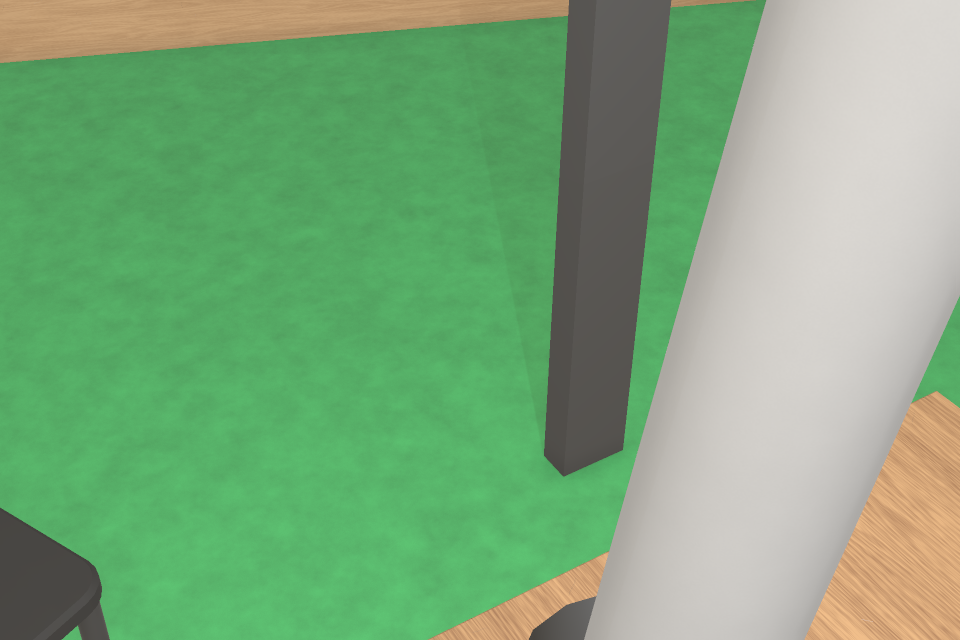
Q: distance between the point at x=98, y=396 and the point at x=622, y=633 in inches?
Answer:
76.2
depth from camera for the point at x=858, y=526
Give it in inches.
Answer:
37.7
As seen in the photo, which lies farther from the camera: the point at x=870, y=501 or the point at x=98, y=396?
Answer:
point at x=98, y=396
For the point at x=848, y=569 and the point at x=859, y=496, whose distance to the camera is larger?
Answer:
point at x=848, y=569
